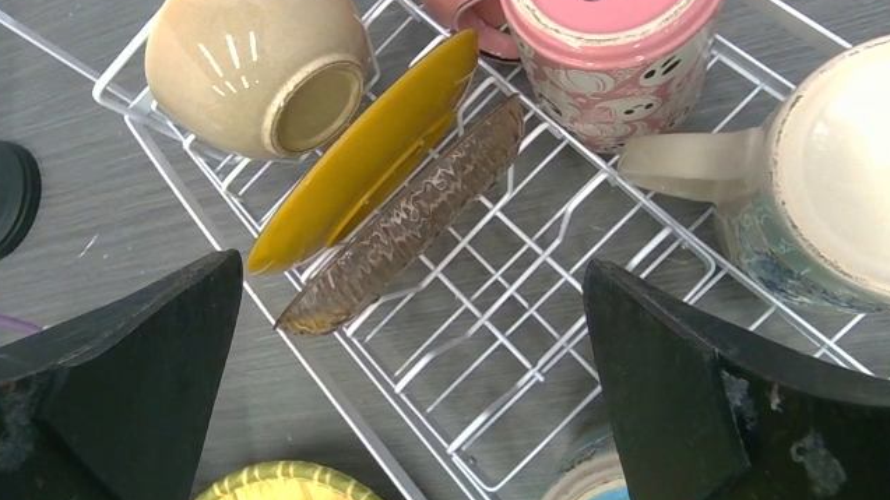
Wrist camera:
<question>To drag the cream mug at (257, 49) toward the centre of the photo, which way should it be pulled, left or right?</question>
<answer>right</answer>
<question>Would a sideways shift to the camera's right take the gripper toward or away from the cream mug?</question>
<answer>away from</answer>
